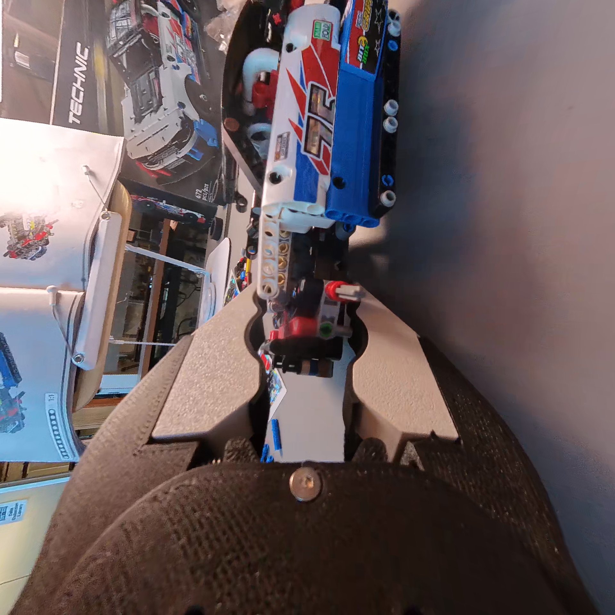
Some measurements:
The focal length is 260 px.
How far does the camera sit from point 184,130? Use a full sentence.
Point 184,130 appears at a camera distance of 485 mm.
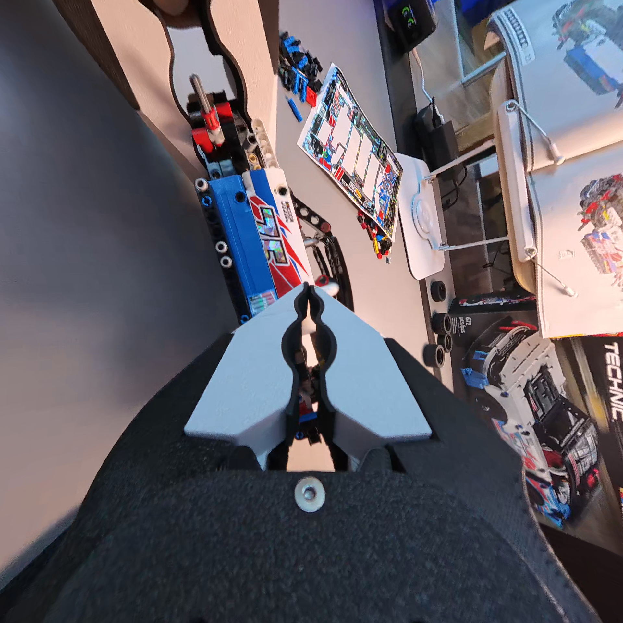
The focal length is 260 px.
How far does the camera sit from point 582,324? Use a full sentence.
Point 582,324 appears at a camera distance of 383 mm.
